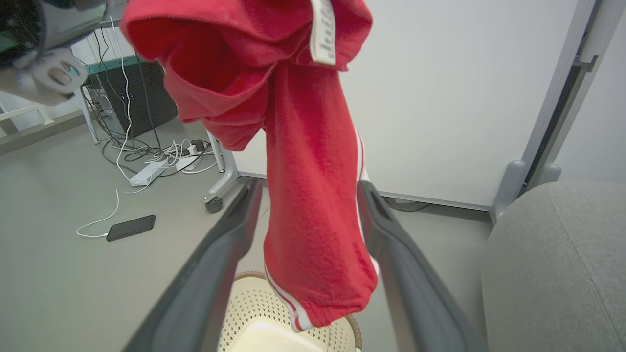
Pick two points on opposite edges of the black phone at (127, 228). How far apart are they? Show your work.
Physical span ≈ 16.8 cm
Edge pixels: (108, 234), (154, 221)
Span in pixels = √((154 − 108)² + (234 − 221)²) = 48 px
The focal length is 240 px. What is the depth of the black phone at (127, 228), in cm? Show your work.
Distance from the camera = focal length × physical span / span in pixels = 240 × 16.8 / 48 = 84.0 cm
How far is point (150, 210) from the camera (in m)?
0.962
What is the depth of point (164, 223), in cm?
88.8
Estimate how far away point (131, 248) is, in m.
0.796
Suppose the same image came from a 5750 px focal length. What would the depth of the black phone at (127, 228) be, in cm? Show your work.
Distance from the camera = focal length × physical span / span in pixels = 5750 × 16.8 / 48 = 2012.5 cm
